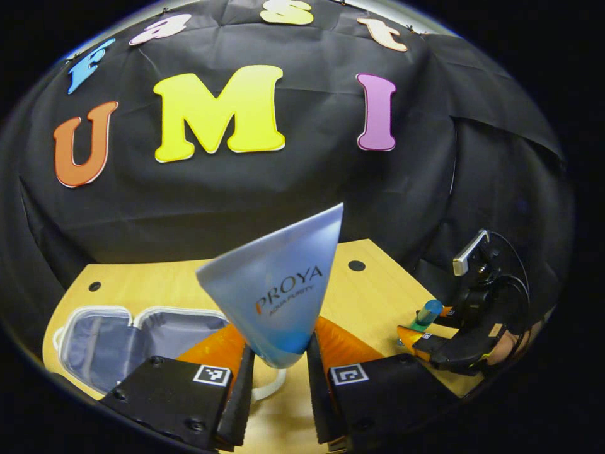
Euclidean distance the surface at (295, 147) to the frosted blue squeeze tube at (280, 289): 48.7 cm
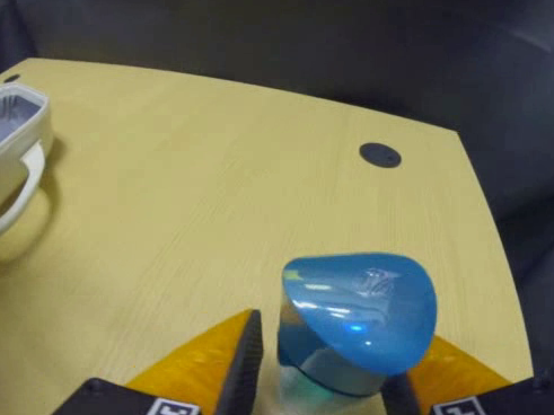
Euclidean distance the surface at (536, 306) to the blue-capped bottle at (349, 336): 103.5 cm
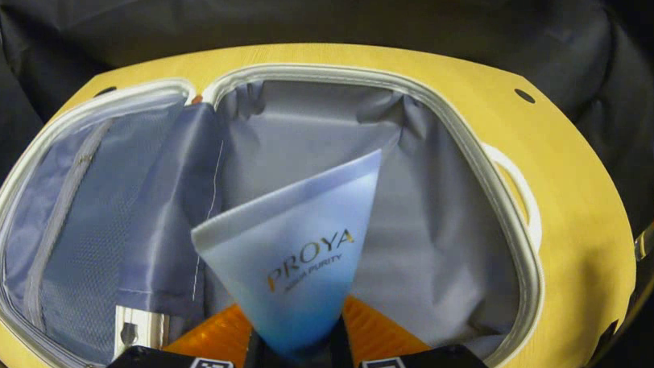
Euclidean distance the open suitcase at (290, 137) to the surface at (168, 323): 18.7 cm
